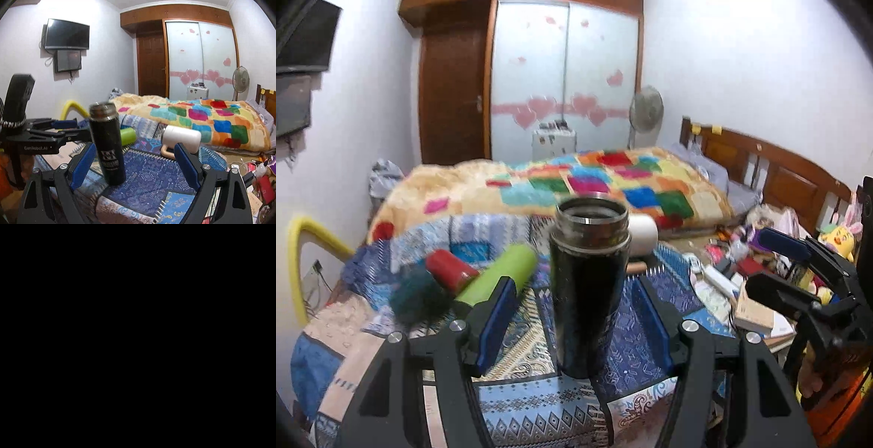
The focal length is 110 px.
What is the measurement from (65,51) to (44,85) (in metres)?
0.493

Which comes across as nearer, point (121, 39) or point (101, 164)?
point (101, 164)

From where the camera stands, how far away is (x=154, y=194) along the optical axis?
0.211 meters

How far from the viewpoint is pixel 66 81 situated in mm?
1194

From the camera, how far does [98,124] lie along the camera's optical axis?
0.188 meters

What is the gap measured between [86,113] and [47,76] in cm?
83.1

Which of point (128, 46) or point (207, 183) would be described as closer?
point (207, 183)

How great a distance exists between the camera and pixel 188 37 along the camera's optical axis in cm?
163.3

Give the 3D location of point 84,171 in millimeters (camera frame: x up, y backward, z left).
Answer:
(-50, -75, 45)

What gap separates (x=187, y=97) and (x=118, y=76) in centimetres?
149.4

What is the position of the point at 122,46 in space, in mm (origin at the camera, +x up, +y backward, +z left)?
(1557, -2271, 356)

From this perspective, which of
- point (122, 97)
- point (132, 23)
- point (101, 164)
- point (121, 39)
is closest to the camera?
point (101, 164)

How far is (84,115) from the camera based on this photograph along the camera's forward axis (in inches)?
60.67

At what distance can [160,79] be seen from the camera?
275.4cm

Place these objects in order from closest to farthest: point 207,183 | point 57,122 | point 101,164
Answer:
point 207,183, point 57,122, point 101,164

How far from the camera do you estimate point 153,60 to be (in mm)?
2661

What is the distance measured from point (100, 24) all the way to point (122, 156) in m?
2.245

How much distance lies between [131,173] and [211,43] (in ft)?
7.839

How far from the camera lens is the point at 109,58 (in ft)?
6.320

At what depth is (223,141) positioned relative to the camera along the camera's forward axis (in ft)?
1.689

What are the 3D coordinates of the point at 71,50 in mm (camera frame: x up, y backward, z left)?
(823, -1083, 860)

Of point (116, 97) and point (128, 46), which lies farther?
point (128, 46)

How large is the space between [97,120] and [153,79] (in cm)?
282.9
